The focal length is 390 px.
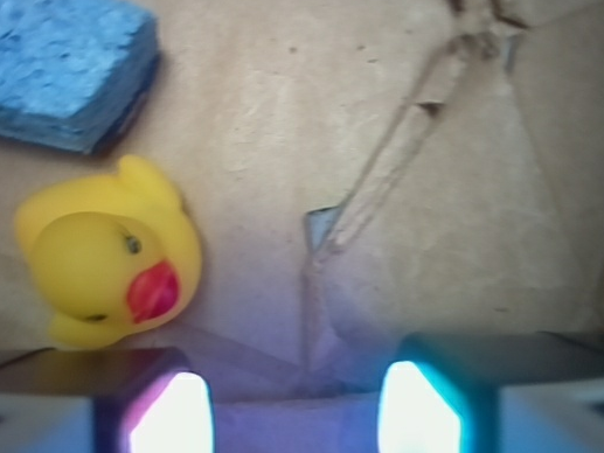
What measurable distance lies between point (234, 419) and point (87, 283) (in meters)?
0.040

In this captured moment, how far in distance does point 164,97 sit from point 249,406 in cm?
6.4

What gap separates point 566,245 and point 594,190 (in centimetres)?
1.3

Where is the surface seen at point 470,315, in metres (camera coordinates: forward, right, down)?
(0.082, 0.036, 0.019)

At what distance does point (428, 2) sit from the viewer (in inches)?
3.03

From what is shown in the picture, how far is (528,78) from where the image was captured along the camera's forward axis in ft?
0.258

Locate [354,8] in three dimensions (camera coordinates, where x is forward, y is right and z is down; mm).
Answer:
(76, 10, -43)

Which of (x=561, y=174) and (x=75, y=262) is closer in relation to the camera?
(x=75, y=262)

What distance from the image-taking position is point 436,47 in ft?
0.255

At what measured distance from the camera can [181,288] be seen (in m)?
0.069

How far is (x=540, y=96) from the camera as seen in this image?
0.260ft

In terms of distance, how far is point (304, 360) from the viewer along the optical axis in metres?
0.080

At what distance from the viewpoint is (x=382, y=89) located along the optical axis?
7.8cm

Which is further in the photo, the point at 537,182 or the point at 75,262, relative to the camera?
the point at 537,182

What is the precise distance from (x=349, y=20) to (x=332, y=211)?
0.038m

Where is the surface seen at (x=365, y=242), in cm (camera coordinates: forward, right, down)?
(7.9, 1.3, 0.3)

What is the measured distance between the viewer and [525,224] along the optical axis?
82mm

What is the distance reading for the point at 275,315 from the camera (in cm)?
7.9

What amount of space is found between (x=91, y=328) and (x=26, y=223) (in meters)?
0.022
